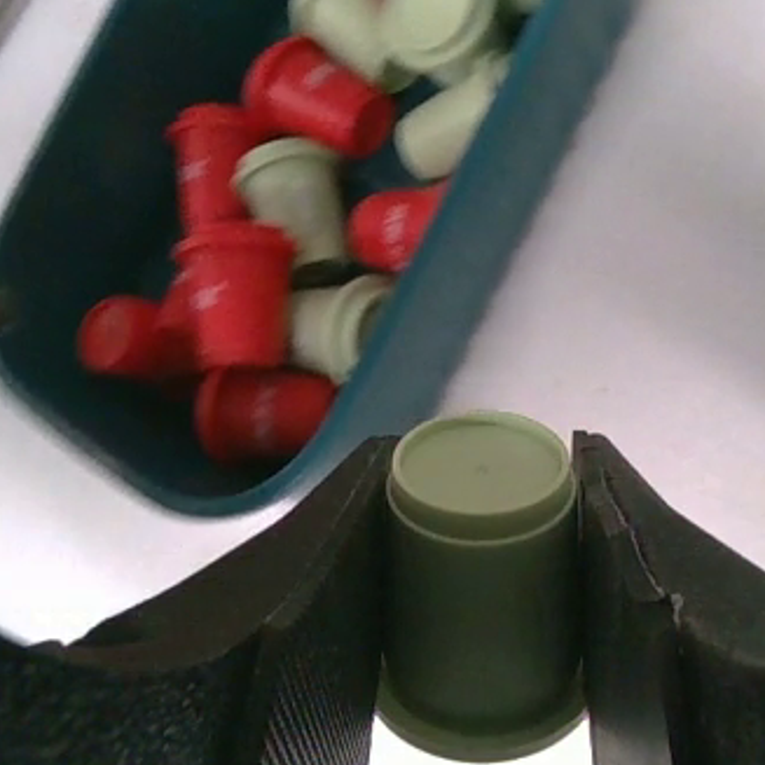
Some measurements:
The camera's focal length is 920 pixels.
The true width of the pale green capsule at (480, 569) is 2.6 cm.
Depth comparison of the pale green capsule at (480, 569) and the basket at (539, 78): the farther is the basket.
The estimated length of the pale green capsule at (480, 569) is 4.8 cm.
